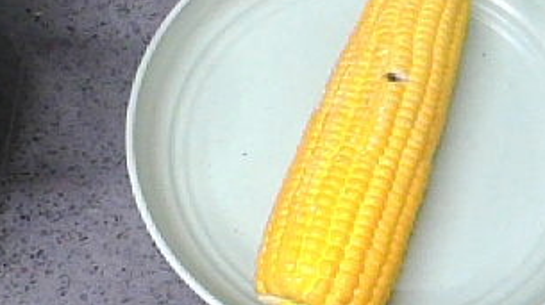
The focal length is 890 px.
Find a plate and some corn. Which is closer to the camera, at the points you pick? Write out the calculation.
Plate: pixel (528, 195), depth ≈ 35.2 cm
Corn: pixel (342, 222), depth ≈ 30.9 cm
Depths: 30.9 < 35.2
Answer: corn
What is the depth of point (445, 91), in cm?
33.6
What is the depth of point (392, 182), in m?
0.315
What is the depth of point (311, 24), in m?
0.388
